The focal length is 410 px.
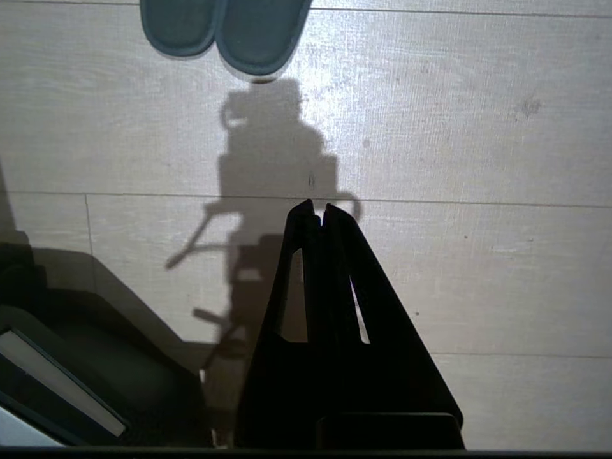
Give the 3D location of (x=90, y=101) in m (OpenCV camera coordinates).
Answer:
(-0.233, -0.138, 0.433)

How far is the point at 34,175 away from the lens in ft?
1.482

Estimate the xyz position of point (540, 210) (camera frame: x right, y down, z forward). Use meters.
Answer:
(0.270, -0.022, 0.486)

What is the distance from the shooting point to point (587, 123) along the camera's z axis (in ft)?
1.509

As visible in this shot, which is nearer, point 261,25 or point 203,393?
point 261,25

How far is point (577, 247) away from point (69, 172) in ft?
1.965

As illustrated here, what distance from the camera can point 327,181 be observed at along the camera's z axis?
467mm

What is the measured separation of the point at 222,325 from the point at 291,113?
0.881 ft

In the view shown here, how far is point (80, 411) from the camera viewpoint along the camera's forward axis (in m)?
0.292

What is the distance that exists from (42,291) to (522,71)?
598mm

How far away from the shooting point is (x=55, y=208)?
1.519 feet

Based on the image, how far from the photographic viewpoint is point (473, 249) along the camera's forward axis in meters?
0.497

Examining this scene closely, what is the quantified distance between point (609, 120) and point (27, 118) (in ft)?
2.081

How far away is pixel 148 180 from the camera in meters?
0.459

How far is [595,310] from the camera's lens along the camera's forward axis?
0.526 metres

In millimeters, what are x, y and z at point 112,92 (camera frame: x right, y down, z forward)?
(-207, -146, 432)

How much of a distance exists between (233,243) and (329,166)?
14.3 cm

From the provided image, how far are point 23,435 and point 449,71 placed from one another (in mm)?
484

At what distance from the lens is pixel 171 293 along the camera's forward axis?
0.498m
